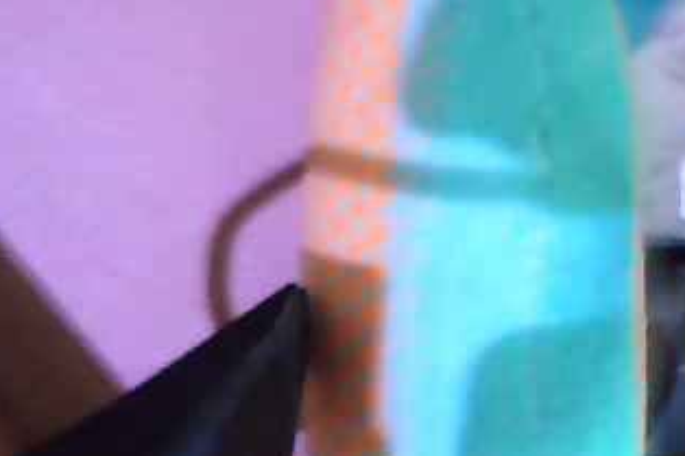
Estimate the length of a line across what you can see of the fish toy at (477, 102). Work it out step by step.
Actual span ≈ 4.5 cm
Edges: (315, 102), (631, 102)
Span in pixels = 631 - 315 = 316 px
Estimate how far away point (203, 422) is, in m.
0.095
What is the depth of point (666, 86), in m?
0.204
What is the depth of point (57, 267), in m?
0.191
